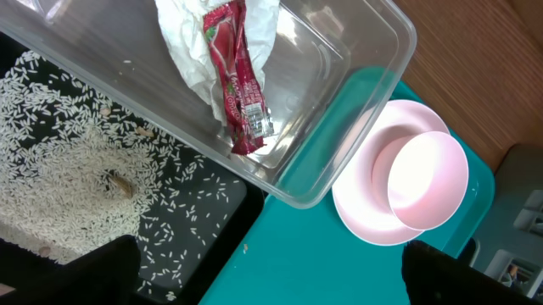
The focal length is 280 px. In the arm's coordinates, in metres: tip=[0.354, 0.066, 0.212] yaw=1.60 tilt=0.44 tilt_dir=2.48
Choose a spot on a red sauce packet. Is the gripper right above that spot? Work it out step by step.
Red sauce packet: at (225, 30)
Going straight down, the gripper lands at: (214, 161)
Error right in the image ~ 0.007 m
Error up in the image ~ 0.124 m
Image right, in the arm's axes = (cos(yaw), sin(yaw)) = (cos(1.60), sin(1.60)) = (-0.029, 1.000)
Image up, in the arm's axes = (-sin(yaw), cos(yaw)) = (-1.000, -0.029)
Move = error right * image right + error up * image up = 0.007 * (-0.029, 1.000) + 0.124 * (-1.000, -0.029) = (-0.124, 0.003) m
Goal = tip + move = (0.354, 0.066) + (-0.124, 0.003) = (0.230, 0.069) m
Length of the move = sqrt((-0.124)**2 + 0.003**2) = 0.124 m
Lined up (within 0.02 m)? 0.124 >= 0.02, so no
